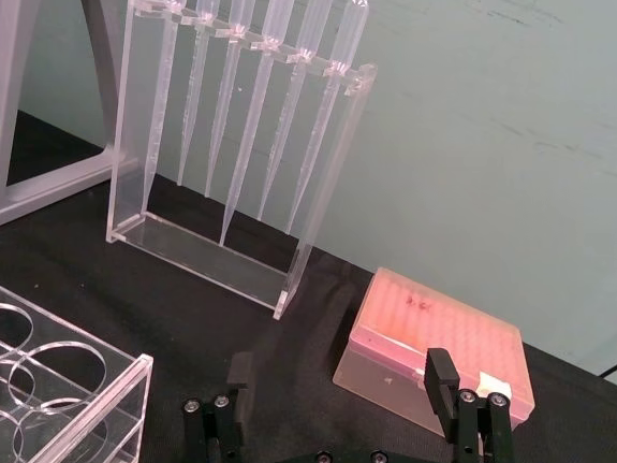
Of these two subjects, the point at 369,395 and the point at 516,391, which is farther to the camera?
the point at 369,395

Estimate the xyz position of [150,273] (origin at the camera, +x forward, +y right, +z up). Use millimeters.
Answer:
(323, -121, -32)

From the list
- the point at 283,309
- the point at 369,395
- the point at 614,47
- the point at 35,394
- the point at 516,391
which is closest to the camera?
the point at 35,394

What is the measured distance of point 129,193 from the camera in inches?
13.09

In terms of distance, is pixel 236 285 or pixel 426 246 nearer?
pixel 236 285

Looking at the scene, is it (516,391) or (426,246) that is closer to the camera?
(516,391)

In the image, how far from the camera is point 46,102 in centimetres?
88.2

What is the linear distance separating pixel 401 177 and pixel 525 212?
0.190m

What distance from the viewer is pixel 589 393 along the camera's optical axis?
36.4 cm

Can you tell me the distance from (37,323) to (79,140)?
0.381 m

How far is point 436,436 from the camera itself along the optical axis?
10.91 inches

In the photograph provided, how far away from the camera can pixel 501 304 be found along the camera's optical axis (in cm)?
71.1

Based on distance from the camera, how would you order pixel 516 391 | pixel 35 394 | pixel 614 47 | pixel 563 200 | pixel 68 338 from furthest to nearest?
1. pixel 563 200
2. pixel 614 47
3. pixel 516 391
4. pixel 35 394
5. pixel 68 338

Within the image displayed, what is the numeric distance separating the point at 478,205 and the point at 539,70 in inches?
8.03

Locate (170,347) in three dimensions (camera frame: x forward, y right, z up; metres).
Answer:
(0.273, -0.090, -0.075)

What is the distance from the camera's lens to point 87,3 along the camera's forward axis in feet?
1.071

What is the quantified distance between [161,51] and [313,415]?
0.258 metres

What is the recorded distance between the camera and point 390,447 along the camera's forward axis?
26.2cm

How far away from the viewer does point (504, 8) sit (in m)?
0.531

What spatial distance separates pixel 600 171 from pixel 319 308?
0.480 m

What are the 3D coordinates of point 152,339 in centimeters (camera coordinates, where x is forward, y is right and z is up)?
(27.4, -10.1, -7.1)

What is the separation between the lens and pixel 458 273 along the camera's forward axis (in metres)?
0.713

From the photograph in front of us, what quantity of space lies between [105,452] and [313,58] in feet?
0.771
